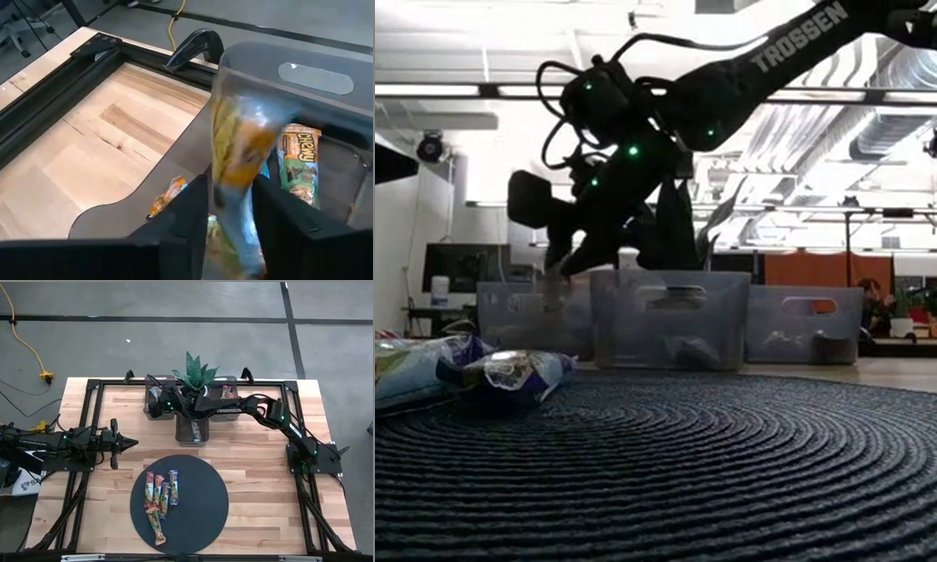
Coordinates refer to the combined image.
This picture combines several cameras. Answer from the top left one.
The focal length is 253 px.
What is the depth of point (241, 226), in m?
0.117
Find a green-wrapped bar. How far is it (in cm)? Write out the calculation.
Location: (300, 168)
Edge pixels: (279, 162), (316, 165)
Size in the image = √((316 - 279)² + (165 - 162)²) = 37 px
Actual size ≈ 2.7 cm
Distance = focal length · actual size / size in the image = 253 · 2.7 / 37 = 18.5 cm
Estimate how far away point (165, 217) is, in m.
0.067
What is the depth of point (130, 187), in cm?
24.4
